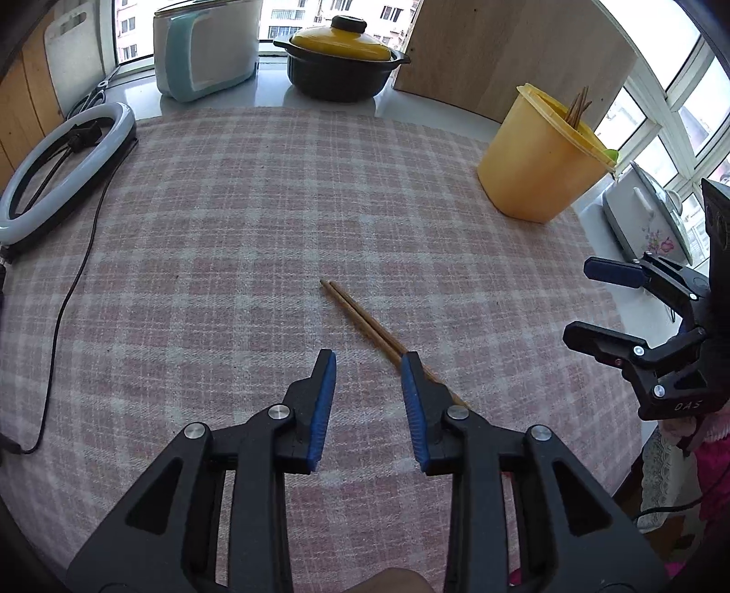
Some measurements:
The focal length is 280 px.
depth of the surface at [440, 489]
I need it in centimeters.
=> Approx. 15.6 cm
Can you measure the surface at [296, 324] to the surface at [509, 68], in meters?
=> Approx. 0.576 m
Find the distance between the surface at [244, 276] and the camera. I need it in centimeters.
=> Approx. 19.1 cm
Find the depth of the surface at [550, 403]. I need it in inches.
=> Approx. 8.2 in
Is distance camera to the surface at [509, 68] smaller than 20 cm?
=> No
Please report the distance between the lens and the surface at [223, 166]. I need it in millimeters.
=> Approx. 229 mm
